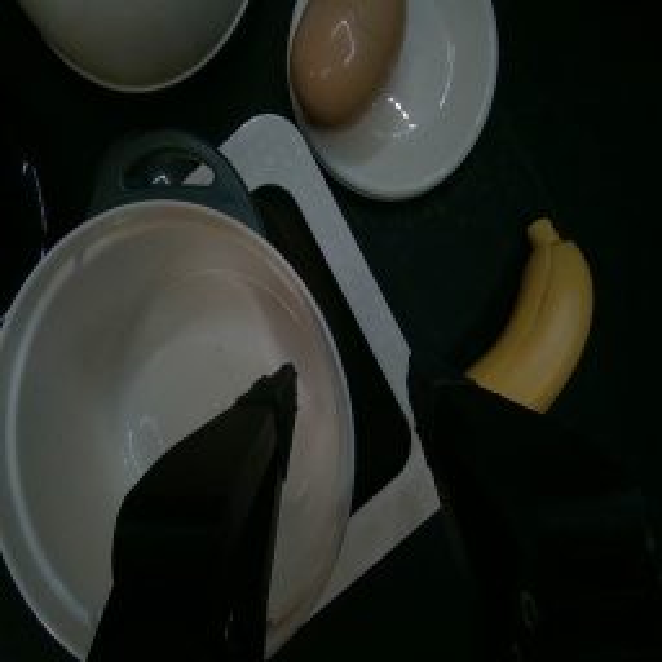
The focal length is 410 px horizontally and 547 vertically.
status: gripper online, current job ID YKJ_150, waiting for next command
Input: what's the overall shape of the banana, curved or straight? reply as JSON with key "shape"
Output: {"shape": "curved"}
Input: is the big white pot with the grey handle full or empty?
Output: empty
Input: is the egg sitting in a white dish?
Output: yes, it is
Input: Is the separation between the point at <632, 179> and the camera under 0.1m? Write 1 for yes and 0 for no.
Output: 0
Input: distance from the point at <645, 404> to the brown egg at <350, 53>?
Output: around 0.196m
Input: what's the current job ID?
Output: The current job ID is YKJ_150.
